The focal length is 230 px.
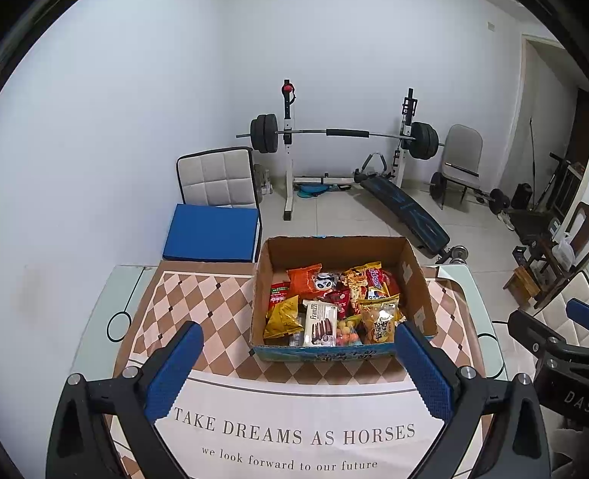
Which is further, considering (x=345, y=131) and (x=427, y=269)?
(x=345, y=131)

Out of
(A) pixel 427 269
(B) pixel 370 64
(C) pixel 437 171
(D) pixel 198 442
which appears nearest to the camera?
(D) pixel 198 442

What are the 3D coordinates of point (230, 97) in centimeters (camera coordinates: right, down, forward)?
(-54.4, -122.0, 168.6)

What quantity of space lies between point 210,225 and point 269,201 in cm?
116.2

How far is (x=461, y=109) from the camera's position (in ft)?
5.106

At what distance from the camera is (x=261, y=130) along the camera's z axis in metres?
1.591

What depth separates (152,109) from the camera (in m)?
0.756

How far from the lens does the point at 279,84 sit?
5.388 feet

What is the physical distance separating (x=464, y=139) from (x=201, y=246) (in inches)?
92.78

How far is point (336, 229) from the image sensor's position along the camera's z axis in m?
1.844

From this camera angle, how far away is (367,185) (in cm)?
191.9

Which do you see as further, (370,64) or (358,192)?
(358,192)

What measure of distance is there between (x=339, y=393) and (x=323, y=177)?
2.013 metres

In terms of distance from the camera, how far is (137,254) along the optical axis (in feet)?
2.560

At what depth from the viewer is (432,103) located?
160.1 centimetres

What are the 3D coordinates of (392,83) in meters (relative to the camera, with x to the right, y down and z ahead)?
(0.825, -1.348, 1.557)

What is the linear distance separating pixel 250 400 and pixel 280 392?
6.3 centimetres

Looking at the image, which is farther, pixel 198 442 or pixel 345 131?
pixel 345 131

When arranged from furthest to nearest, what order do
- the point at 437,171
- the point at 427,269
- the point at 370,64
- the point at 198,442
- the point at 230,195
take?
the point at 437,171 > the point at 370,64 > the point at 230,195 > the point at 427,269 > the point at 198,442

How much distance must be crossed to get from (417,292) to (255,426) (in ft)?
1.406

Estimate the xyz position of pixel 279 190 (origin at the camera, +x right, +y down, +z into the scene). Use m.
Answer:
(-0.145, -0.482, 2.293)

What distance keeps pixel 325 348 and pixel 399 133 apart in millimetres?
2117

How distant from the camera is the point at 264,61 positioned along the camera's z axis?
1.503 m
